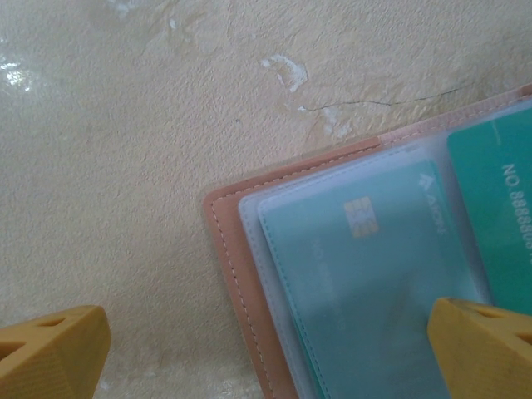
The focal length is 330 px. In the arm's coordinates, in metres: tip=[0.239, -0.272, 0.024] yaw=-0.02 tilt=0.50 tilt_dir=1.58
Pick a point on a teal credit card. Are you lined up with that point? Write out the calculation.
Teal credit card: at (490, 151)
Spot straight below the gripper: (265, 312)
Gap right in the image ≈ 0.062 m
Gap up in the image ≈ 0.047 m
Image right, in the arm's axes = (cos(yaw), sin(yaw)) = (cos(-0.02), sin(-0.02)) = (1.000, -0.020)
Image up, in the arm's axes = (-sin(yaw), cos(yaw)) = (0.020, 1.000)
Move = gap right * image right + gap up * image up = 0.062 * (1.000, -0.020) + 0.047 * (0.020, 1.000) = (0.063, 0.046) m
New position = tip + move = (0.239, -0.272) + (0.063, 0.046) = (0.302, -0.226) m
Length of the move = sqrt(0.063^2 + 0.046^2) = 0.078 m
Lined up (within 0.02 m)? 0.078 >= 0.02, so no
